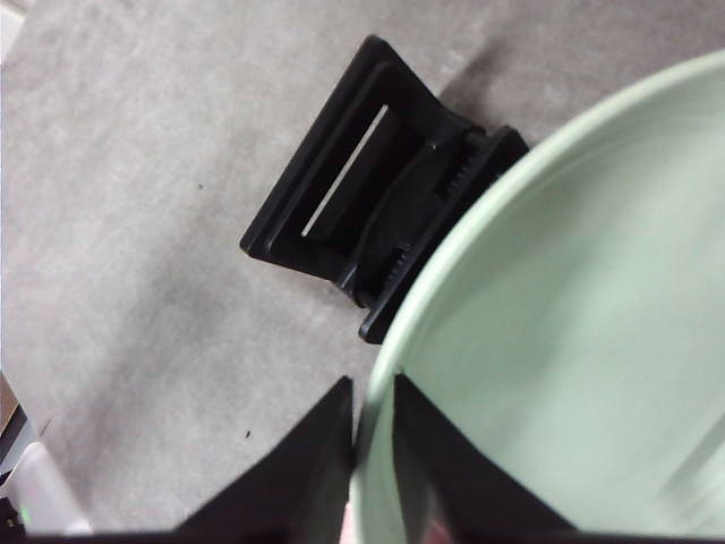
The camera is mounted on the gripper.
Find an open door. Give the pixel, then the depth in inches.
Not in this picture.
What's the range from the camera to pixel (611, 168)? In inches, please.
4.7
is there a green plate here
Yes.
